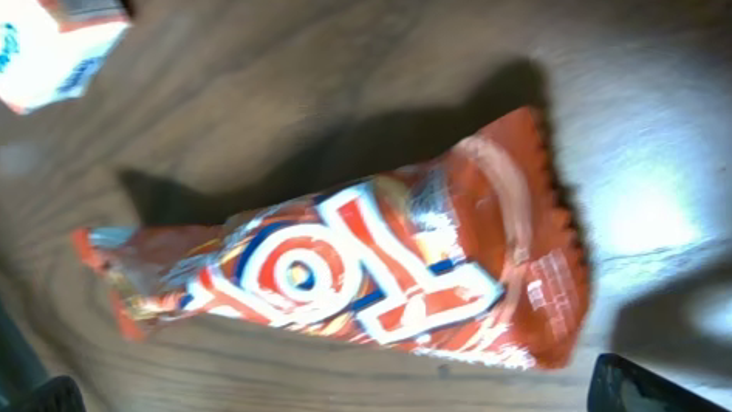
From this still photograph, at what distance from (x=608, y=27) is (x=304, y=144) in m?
0.072

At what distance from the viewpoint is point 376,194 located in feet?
0.309

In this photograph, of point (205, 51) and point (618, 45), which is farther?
point (205, 51)

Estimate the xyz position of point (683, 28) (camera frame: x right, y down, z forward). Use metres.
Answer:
(0.044, -0.025, 0.074)

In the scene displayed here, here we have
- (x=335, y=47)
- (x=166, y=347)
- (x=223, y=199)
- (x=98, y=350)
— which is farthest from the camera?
(x=98, y=350)

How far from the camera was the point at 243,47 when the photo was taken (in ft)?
0.408

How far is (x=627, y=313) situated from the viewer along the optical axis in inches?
3.87

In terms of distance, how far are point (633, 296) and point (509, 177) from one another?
33 millimetres

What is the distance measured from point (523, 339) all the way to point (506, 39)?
54 millimetres

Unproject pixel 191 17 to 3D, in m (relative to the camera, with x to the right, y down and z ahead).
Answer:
(-0.046, -0.049, 0.130)

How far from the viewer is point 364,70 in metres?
0.108

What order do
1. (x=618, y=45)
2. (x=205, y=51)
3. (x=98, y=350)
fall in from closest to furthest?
1. (x=618, y=45)
2. (x=205, y=51)
3. (x=98, y=350)

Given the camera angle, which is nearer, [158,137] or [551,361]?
[551,361]

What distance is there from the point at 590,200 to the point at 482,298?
0.026 m

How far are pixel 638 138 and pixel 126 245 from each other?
145mm

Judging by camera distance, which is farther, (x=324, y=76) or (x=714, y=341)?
(x=324, y=76)

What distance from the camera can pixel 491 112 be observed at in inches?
3.77

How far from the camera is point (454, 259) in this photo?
0.089m

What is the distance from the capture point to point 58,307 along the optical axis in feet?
1.149

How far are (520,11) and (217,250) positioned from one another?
86mm

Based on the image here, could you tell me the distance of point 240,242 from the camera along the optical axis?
0.118 m

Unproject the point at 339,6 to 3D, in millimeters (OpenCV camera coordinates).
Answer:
(-6, -41, 104)

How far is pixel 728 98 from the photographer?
75mm
